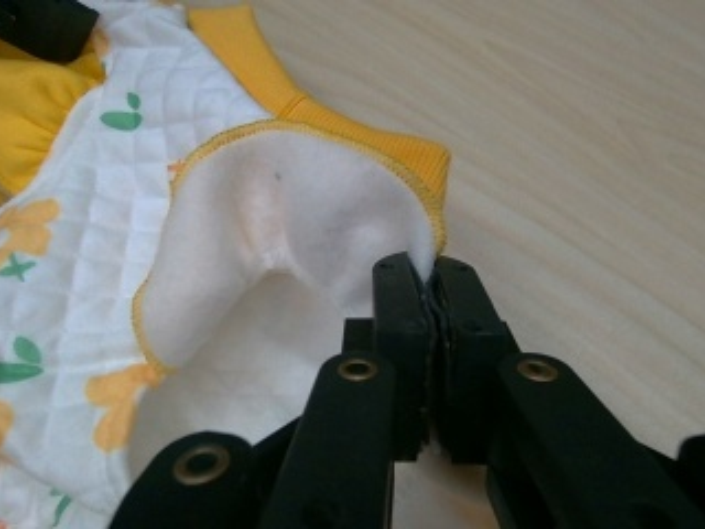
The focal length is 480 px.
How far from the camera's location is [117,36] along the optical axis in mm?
159

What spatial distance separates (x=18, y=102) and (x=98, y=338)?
9.1 cm

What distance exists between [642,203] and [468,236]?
0.073 m

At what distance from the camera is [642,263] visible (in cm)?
17.6

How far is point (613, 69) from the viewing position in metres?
0.217

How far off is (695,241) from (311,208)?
0.154 meters

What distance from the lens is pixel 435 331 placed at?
3.35 inches

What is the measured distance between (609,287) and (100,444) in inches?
6.58

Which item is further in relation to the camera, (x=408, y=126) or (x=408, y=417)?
(x=408, y=126)

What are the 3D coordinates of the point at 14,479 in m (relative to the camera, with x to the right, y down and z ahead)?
(-0.083, 0.053, 0.122)

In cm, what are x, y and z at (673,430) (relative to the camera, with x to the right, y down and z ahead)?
(10.5, 5.5, 15.0)

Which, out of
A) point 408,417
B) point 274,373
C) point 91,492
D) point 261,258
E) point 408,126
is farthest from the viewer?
point 408,126

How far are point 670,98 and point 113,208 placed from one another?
231mm

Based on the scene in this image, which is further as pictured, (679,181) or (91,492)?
(679,181)

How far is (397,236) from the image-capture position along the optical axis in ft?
0.366

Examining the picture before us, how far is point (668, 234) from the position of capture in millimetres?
180

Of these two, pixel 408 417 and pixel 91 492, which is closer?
pixel 408 417

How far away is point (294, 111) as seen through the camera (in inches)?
5.82

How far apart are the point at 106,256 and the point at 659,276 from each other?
0.611ft

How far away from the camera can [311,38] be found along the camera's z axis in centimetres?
23.8

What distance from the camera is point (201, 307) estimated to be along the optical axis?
12.5 cm

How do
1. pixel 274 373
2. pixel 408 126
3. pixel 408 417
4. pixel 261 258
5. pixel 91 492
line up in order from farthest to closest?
pixel 408 126 → pixel 274 373 → pixel 261 258 → pixel 91 492 → pixel 408 417

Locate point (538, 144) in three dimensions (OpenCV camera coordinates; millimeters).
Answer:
(80, -52, 202)
